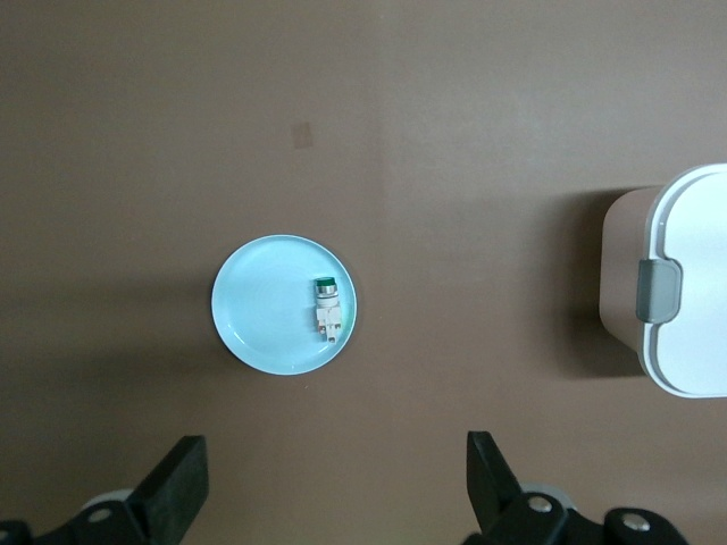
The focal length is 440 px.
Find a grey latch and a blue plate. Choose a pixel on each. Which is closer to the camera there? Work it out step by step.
Grey latch: pixel (660, 275), depth: about 42.7 cm
Blue plate: pixel (264, 295), depth: about 57.1 cm
Depths: 42.7 < 57.1
Answer: grey latch
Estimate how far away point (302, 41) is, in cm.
52.3
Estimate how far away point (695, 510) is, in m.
0.65
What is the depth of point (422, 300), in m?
0.58
